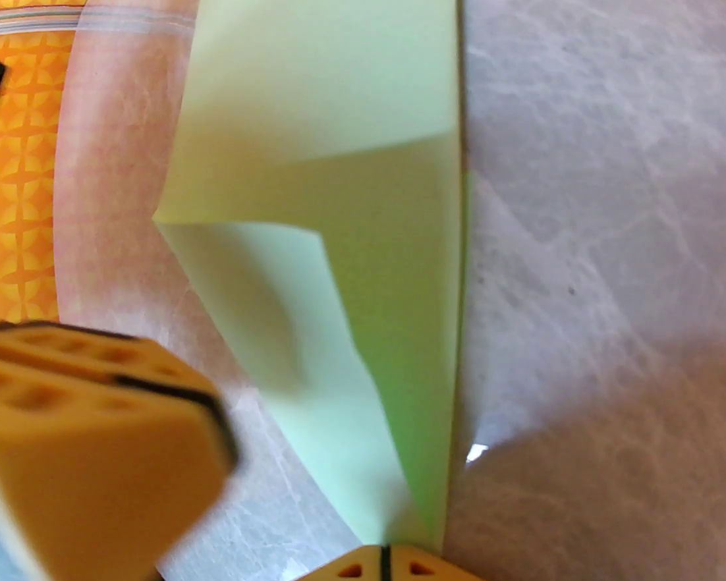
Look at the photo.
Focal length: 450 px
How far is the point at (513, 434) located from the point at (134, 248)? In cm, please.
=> The distance is about 18.2 centimeters.
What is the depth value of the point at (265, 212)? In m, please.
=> 0.098 meters, roughly.
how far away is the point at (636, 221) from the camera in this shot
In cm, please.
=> The point at (636, 221) sits about 4.7 centimeters away.
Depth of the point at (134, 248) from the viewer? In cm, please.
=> Roughly 18.4 centimeters.
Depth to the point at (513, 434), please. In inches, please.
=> I'd estimate 2.5 inches.
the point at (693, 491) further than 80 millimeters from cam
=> No
